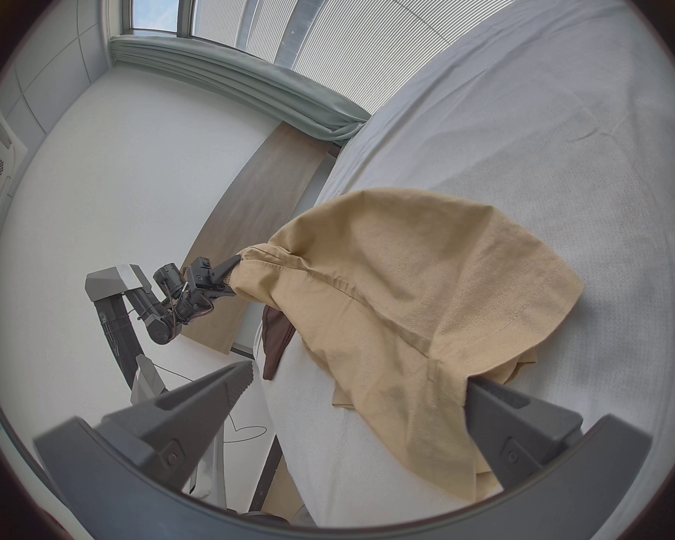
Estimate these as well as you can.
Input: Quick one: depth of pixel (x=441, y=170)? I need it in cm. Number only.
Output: 22.9
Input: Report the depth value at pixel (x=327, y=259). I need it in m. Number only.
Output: 0.255
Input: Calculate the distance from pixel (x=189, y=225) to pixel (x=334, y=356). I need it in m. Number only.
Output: 1.069
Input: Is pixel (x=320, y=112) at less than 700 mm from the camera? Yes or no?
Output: no
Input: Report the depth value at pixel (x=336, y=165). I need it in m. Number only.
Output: 1.110
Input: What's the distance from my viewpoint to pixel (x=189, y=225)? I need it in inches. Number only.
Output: 33.6
